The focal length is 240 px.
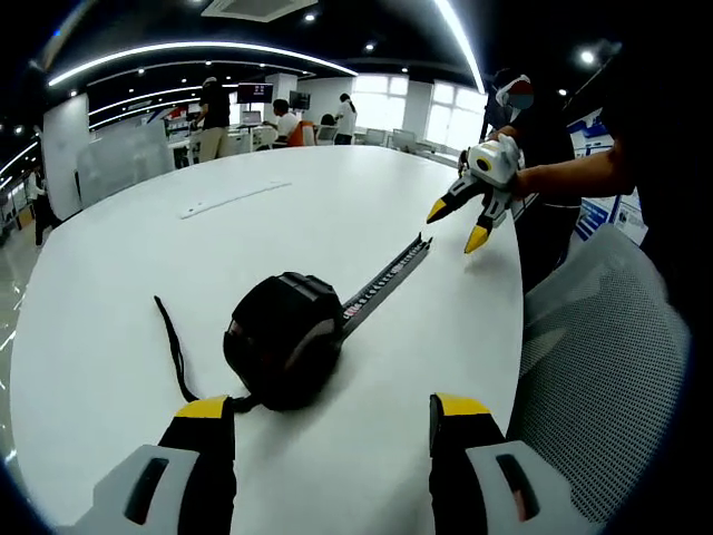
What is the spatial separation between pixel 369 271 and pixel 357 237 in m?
0.087

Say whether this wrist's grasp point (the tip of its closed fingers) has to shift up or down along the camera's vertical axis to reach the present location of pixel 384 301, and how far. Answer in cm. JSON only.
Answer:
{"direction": "up", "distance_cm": 3.7}

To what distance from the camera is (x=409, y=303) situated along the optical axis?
0.262m

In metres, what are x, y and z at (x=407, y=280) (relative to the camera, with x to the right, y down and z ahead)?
(0.080, -0.002, 0.296)

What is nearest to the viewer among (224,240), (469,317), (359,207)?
(469,317)

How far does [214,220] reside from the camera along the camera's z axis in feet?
1.217

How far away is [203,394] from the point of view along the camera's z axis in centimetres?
15.0

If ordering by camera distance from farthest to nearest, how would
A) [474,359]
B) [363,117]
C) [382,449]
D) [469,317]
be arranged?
[363,117], [469,317], [474,359], [382,449]

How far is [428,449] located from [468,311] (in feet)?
0.586

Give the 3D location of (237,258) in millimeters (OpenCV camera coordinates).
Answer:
(-143, -32, 291)

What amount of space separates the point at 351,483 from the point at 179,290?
0.264 m

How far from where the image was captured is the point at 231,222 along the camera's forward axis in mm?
370

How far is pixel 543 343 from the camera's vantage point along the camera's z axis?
25.4 centimetres

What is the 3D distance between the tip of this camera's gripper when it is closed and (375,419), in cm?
6.5

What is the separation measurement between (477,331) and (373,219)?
28.1cm

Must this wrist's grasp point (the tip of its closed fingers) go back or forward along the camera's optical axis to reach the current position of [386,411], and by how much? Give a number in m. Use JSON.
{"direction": "forward", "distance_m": 0.047}

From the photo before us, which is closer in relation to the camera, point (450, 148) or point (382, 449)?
point (382, 449)

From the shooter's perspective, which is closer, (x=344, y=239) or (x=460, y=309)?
(x=460, y=309)

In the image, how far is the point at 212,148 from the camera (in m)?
2.246

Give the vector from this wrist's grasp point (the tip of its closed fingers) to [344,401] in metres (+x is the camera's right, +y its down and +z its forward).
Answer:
(-0.004, 0.034, 0.052)

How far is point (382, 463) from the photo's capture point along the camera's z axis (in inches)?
5.12

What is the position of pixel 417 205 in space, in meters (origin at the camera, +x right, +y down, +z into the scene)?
(0.178, -0.188, 0.541)

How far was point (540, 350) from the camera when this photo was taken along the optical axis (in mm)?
248

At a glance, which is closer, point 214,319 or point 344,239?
point 214,319

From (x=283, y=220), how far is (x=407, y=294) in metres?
0.246

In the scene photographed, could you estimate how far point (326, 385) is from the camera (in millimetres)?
177

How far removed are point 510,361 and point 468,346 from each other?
2.35 inches
